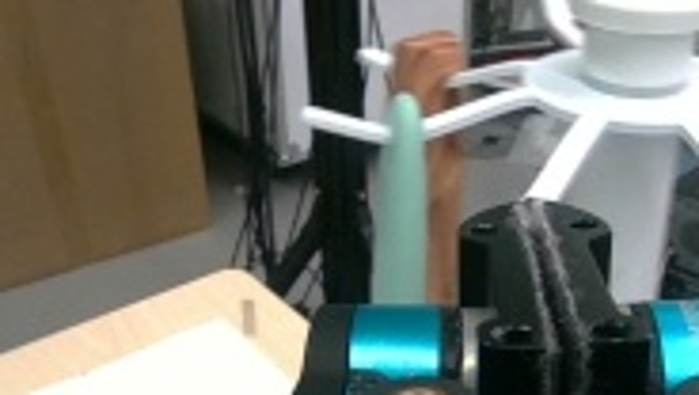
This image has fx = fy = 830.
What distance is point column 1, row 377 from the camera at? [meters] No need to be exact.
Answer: 0.76 m.
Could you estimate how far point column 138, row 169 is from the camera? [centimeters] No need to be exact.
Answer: 214 cm.
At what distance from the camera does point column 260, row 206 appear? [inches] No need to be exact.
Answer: 60 in.
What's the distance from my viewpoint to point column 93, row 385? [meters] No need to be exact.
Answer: 0.73 m.
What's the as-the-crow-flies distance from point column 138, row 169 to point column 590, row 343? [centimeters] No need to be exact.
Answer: 213 cm.
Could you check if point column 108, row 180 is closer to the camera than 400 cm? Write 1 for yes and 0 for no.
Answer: 1
